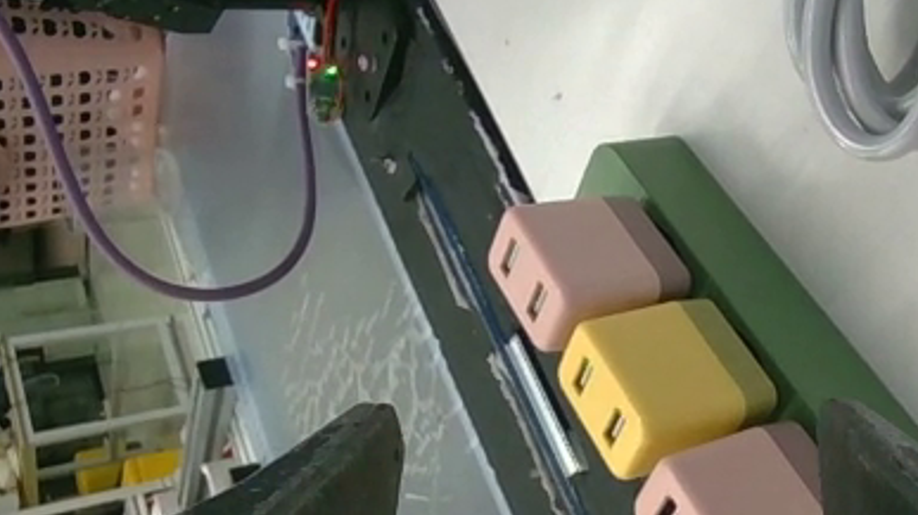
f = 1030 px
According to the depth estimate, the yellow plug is 0.264 m from the camera.
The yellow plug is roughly 0.048 m across.
